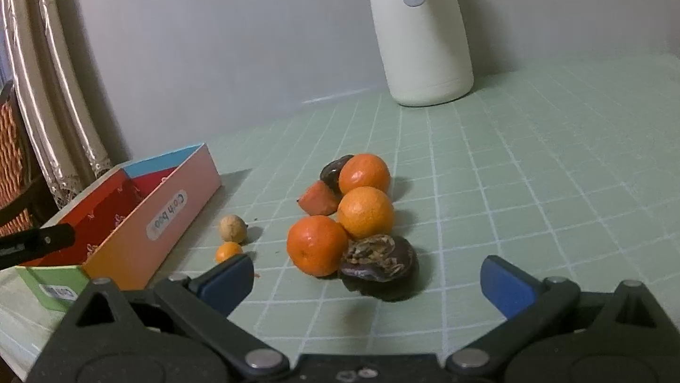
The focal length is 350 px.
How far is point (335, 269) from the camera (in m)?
0.22
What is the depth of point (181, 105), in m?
0.69
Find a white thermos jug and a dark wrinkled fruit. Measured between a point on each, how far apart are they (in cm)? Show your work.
White thermos jug: pixel (420, 29), depth ≈ 43.4 cm
Dark wrinkled fruit: pixel (378, 266), depth ≈ 18.7 cm
Offset across the image ≈ 24.9 cm
Depth offset = 43.4 - 18.7 = 24.7 cm
Total distance = sqrt(offset across the image^2 + depth offset^2) = sqrt(24.9^2 + 24.7^2) = 35.1 cm
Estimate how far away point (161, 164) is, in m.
0.42
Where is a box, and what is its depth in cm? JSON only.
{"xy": [129, 221], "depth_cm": 25.0}
